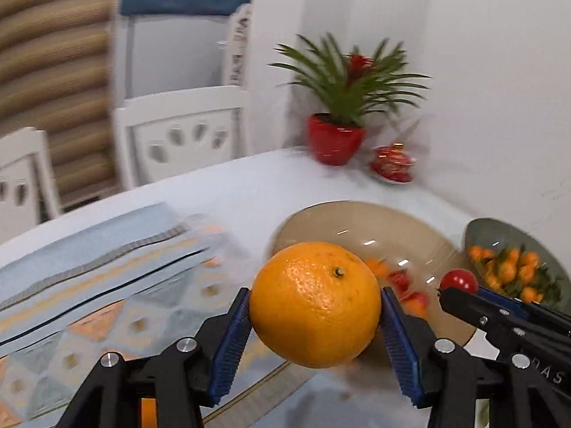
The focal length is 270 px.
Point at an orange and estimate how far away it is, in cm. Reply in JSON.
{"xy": [314, 297], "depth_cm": 9.6}
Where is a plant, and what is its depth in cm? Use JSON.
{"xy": [354, 86], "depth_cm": 55.5}
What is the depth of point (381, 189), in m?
0.63
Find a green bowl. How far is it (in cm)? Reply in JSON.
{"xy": [490, 234], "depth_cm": 44.7}
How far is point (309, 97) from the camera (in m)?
0.70
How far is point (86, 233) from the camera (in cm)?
33.4
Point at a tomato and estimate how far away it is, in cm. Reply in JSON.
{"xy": [463, 280], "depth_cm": 16.1}
